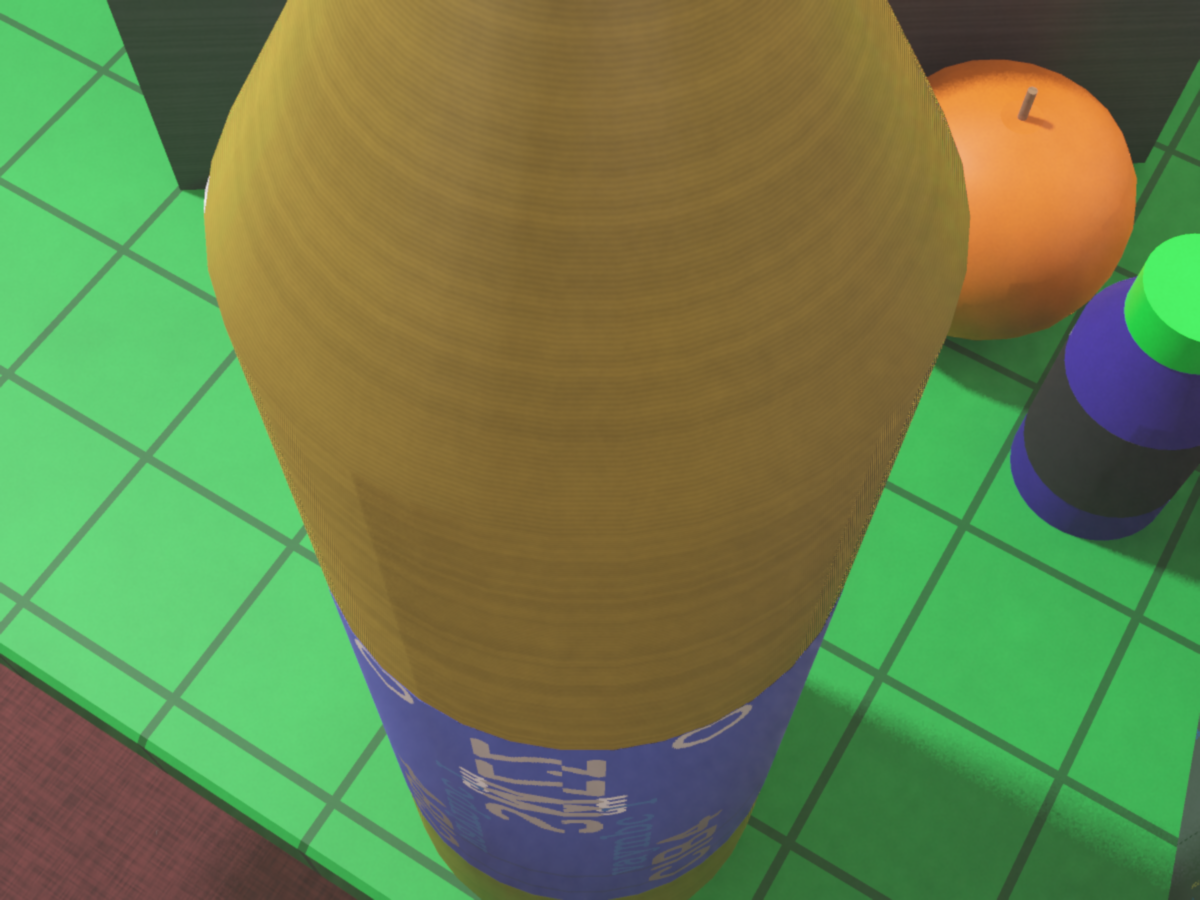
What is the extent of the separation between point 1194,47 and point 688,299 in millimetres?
340

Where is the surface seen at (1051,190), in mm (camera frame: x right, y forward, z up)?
(115, 379, 66)

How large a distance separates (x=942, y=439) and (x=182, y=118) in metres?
0.236

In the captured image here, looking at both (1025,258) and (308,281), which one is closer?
(308,281)

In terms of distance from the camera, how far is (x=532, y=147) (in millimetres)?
129

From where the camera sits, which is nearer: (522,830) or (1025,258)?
(522,830)

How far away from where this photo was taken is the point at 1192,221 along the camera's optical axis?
45.7 centimetres

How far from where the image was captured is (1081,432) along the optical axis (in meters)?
0.371

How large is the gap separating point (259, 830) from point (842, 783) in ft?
0.493

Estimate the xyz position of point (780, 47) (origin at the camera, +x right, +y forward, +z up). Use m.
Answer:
(0.016, 0.130, 0.035)

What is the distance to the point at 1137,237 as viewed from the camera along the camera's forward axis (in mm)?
454

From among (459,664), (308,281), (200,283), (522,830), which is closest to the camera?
(308,281)

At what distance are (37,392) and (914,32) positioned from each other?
0.266 metres

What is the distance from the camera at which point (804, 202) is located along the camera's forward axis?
139 mm

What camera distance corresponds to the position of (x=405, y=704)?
9.25 inches

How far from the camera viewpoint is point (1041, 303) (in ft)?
1.291

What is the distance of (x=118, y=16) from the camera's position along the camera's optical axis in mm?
393

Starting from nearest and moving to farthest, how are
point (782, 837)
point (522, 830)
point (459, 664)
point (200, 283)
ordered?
point (459, 664)
point (522, 830)
point (782, 837)
point (200, 283)

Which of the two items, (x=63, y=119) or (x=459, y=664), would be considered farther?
(x=63, y=119)

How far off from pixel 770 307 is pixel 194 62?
31.0 centimetres

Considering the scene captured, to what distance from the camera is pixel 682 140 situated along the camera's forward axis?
129mm

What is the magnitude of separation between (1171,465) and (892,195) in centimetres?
24.7

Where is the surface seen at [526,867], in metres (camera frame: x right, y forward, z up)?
(-0.015, 0.300, -0.084)
